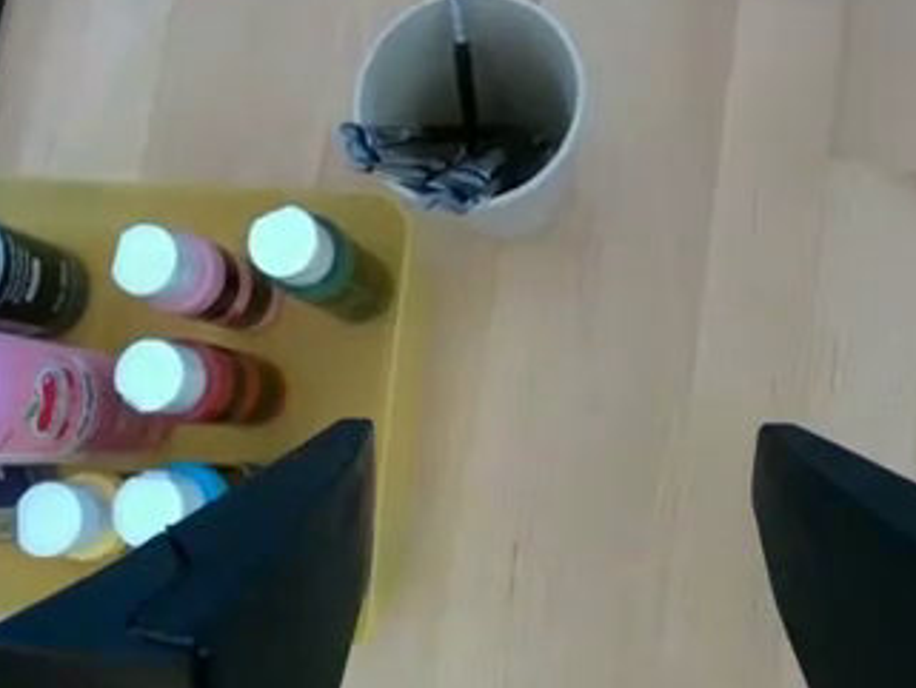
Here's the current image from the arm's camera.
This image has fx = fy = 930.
Depth-wise, along the approach, the yellow tray at (332,383) lies in front of the fingers by 0.296 meters.
In the pointing direction, the distance still to close between the jaws and the cup at (535,55) is 0.261 meters.
On the wrist cam picture, the cup at (535,55) is away from where the fingers aim, vertically, by 0.023 meters up.
